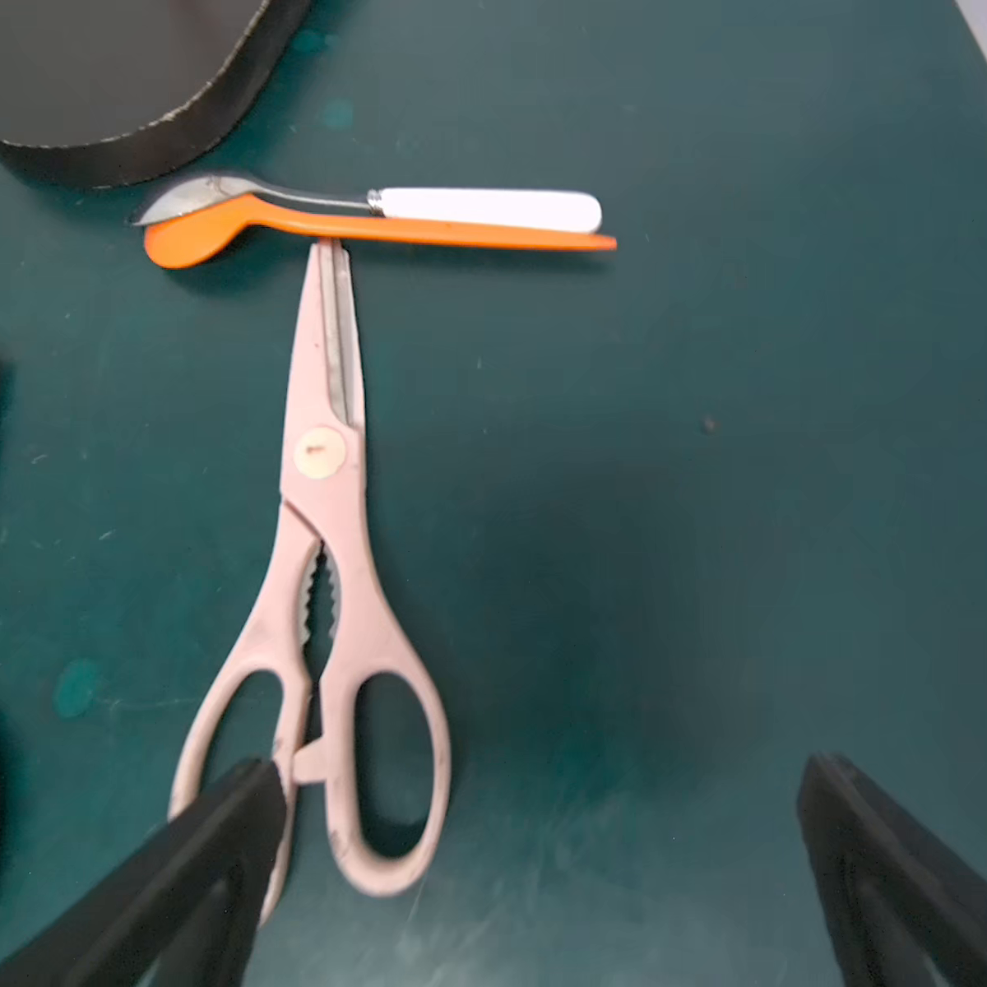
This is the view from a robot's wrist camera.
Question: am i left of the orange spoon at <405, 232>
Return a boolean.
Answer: False

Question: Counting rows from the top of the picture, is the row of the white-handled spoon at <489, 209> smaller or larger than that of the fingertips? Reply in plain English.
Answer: The row number is smaller for the white-handled spoon at <489, 209>.

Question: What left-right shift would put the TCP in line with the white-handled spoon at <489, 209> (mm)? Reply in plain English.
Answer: Laterally, the white-handled spoon at <489, 209> lies away from the gripper tips by 11 mm left.

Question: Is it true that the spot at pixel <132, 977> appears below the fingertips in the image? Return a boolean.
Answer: True.

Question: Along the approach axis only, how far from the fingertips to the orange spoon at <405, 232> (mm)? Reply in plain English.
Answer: Measured along the approach axis, the fingertips are short of the orange spoon at <405, 232> by 171 mm.

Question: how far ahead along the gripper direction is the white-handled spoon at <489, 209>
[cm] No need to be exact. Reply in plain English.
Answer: For the fingertips to be even with the white-handled spoon at <489, 209>, the arm must advance 18 cm.

